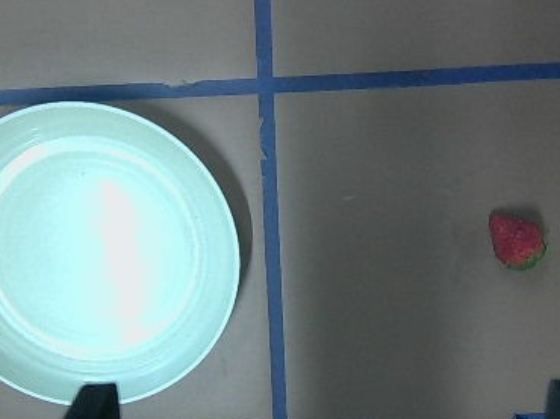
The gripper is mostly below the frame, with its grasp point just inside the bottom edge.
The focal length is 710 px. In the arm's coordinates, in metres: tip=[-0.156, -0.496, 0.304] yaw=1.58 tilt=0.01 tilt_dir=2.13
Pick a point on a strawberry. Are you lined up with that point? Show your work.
Strawberry: at (518, 238)
Going straight down, the gripper lands at: (305, 196)
Gap right in the image ~ 0.130 m
Gap up in the image ~ -0.024 m
Image right, in the arm's axes = (cos(yaw), sin(yaw)) = (cos(1.58), sin(1.58)) = (-0.009, 1.000)
Image up, in the arm's axes = (-sin(yaw), cos(yaw)) = (-1.000, -0.009)
Move = gap right * image right + gap up * image up = 0.130 * (-0.009, 1.000) + (-0.024) * (-1.000, -0.009) = (0.023, 0.130) m
New position = tip + move = (-0.156, -0.496) + (0.023, 0.130) = (-0.133, -0.366) m
Length of the move = sqrt(0.023**2 + 0.130**2) = 0.132 m
Lined up (within 0.02 m)? 0.132 >= 0.02, so no
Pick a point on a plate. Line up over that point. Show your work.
Plate: at (84, 257)
Going straight down, the gripper lands at: (305, 196)
Gap right in the image ~ -0.144 m
Gap up in the image ~ -0.036 m
Image right, in the arm's axes = (cos(yaw), sin(yaw)) = (cos(1.58), sin(1.58)) = (-0.009, 1.000)
Image up, in the arm's axes = (-sin(yaw), cos(yaw)) = (-1.000, -0.009)
Move = gap right * image right + gap up * image up = -0.144 * (-0.009, 1.000) + (-0.036) * (-1.000, -0.009) = (0.037, -0.144) m
New position = tip + move = (-0.156, -0.496) + (0.037, -0.144) = (-0.119, -0.640) m
Length of the move = sqrt(0.037**2 + (-0.144)**2) = 0.149 m
Lined up before moving (within 0.02 m)? 0.149 >= 0.02, so no
